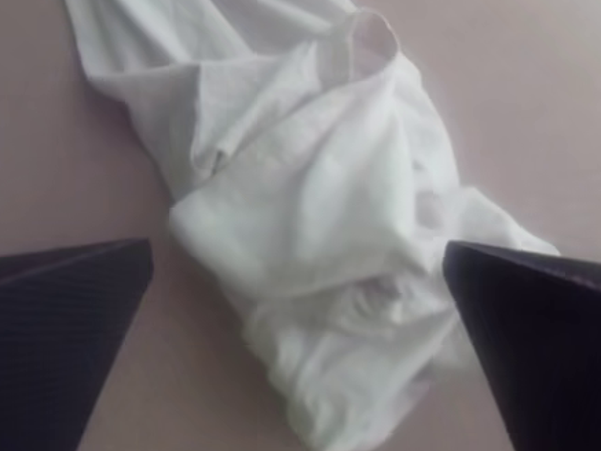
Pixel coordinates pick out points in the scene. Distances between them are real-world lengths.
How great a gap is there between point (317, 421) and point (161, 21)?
0.256 meters

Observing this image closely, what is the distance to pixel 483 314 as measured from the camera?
0.089 m

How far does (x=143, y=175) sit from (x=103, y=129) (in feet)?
0.155

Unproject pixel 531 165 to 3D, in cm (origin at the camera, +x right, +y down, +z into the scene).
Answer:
(13.0, -2.9, 24.2)

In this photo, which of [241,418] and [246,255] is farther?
[241,418]

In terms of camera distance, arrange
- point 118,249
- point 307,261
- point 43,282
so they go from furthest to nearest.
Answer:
1. point 307,261
2. point 118,249
3. point 43,282

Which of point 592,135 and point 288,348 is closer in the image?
point 288,348

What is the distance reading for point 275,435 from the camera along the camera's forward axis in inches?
9.86

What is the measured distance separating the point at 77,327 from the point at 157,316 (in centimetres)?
19.9

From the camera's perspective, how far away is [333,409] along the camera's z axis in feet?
0.633

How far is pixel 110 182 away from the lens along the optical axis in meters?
0.286

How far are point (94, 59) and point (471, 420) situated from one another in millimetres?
332

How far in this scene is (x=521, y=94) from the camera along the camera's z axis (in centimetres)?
24.8

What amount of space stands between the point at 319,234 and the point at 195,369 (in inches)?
5.47

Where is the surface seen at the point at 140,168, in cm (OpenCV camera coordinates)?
(-10.0, -3.3, 28.3)

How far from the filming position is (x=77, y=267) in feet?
0.257

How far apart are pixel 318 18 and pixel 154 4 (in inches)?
4.56

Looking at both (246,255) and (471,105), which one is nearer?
(246,255)

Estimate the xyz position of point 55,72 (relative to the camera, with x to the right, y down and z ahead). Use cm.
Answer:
(-18.5, -10.7, 30.7)

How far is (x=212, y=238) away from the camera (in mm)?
190

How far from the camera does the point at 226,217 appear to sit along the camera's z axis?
0.188 m

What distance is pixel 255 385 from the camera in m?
0.255

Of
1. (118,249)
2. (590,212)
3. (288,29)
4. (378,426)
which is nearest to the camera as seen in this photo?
(118,249)
